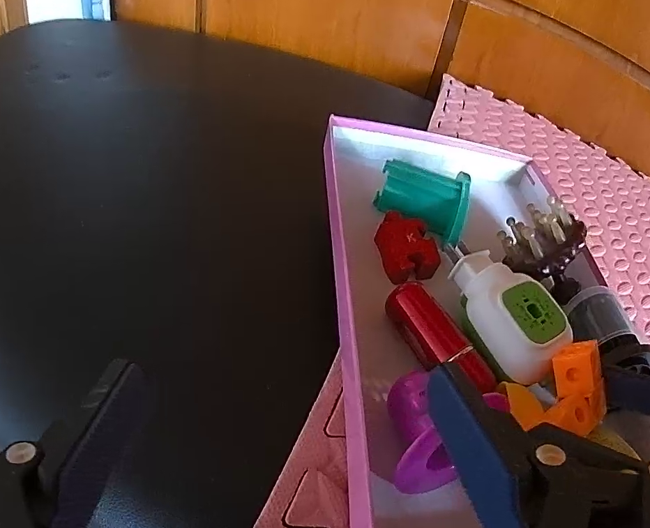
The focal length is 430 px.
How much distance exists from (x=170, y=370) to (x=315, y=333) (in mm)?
86

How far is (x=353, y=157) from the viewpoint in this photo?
1.061 ft

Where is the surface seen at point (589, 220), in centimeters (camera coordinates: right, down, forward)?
(26.2, -4.0, 36.3)

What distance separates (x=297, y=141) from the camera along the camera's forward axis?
0.392 meters

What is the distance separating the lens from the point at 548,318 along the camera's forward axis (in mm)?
201

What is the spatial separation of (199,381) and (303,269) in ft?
0.335

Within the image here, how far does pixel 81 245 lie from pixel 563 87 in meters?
0.580

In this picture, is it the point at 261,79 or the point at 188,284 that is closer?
the point at 188,284

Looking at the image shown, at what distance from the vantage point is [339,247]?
223 mm

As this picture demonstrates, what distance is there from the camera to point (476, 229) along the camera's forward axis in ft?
0.986

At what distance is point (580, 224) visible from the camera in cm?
23.9

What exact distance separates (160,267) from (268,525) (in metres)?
0.177

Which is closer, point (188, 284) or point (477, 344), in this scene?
point (477, 344)

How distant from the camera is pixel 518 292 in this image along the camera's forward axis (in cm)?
20.6

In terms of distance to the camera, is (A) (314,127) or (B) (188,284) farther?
(A) (314,127)

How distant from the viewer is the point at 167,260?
0.271m

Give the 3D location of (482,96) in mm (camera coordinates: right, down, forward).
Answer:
(207, -211, 497)

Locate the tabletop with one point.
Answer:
[77,193]
